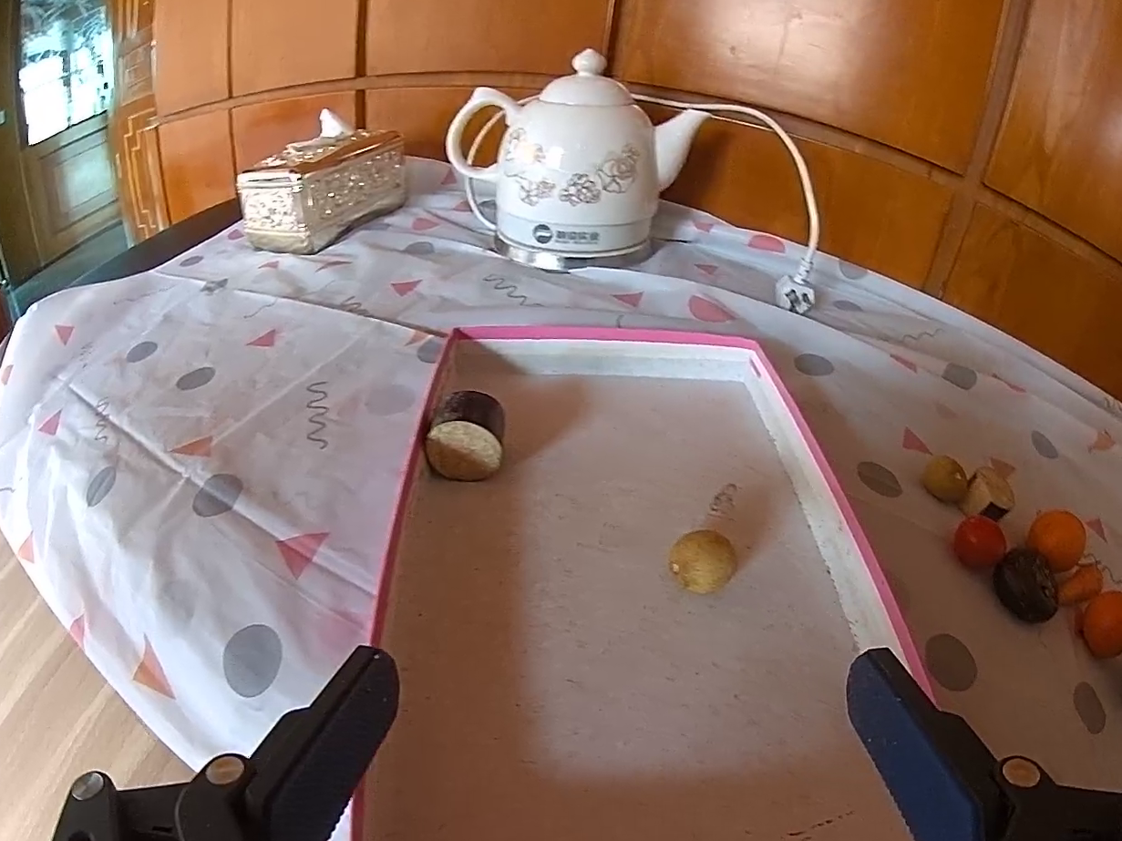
Query: After a quarter turn counterclockwise, is the white kettle below or above the dark fruit at (1024,579)? Return JSON.
Result: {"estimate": "below"}
Query: If the image were rotated by 180 degrees, would the dark fruit at (1024,579) lie to the left or right of the white kettle? Return JSON.
Result: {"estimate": "left"}
Query: Using a camera frame where z increases straight out from the lens, is the z value of the white kettle smaller than that of the small tan fruit at (705,559)? Return JSON.
Result: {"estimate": "no"}
Query: If the camera had to dodge the patterned cloth at (198,444), which way should it dodge, right or left? Return JSON.
Result: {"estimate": "right"}
